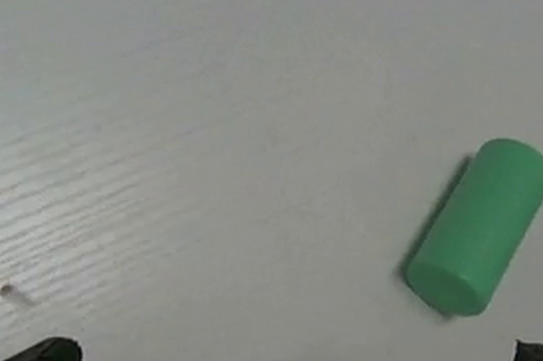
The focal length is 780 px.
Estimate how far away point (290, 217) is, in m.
0.26
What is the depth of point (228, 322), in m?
0.24
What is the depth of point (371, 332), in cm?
26.7
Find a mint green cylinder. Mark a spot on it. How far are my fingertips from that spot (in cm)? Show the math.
Where the fingertips would meet: pixel (292, 359), depth ≈ 14.9 cm
Mint green cylinder: pixel (460, 262), depth ≈ 25.8 cm
Ahead = object depth − fingertip depth = 25.8 − 14.9 = 10.9 cm
Right of the fingertips ≈ 5.2 cm
Down from the fingertips ≈ -2.0 cm
Total distance = √(ahead² + right² + down²) = √(10.9² + 5.2² + (-2.0)²) = 12.2 cm
